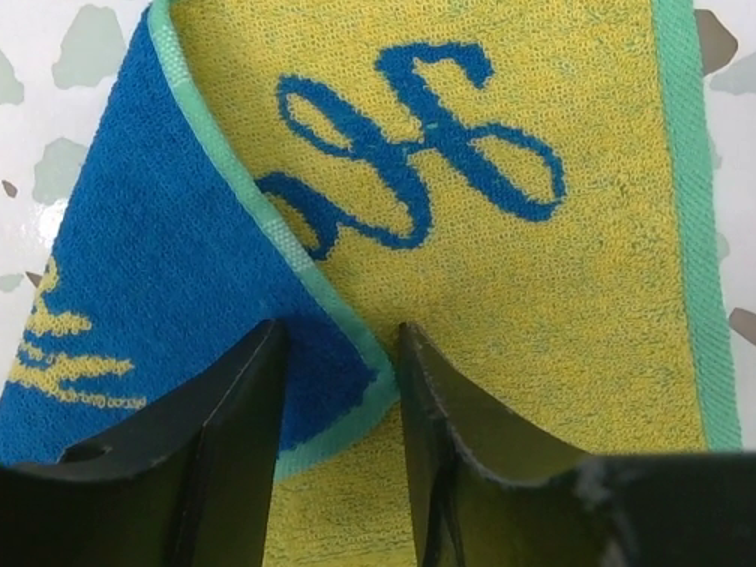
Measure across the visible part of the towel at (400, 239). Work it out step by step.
Physical span: about 16.7 cm
Opposite edges: (44, 277), (712, 207)
Span in pixels = sqrt((712 - 44)^2 + (277 - 207)^2) = 672 px
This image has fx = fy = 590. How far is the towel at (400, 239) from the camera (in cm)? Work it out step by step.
Distance = focal length * physical span / span in pixels = 590 * 16.7 / 672 = 14.7 cm
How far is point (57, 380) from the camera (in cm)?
15.0
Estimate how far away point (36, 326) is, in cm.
14.8
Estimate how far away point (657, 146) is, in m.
0.143
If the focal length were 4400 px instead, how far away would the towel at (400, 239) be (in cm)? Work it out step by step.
Distance = focal length * physical span / span in pixels = 4400 * 16.7 / 672 = 109.3 cm
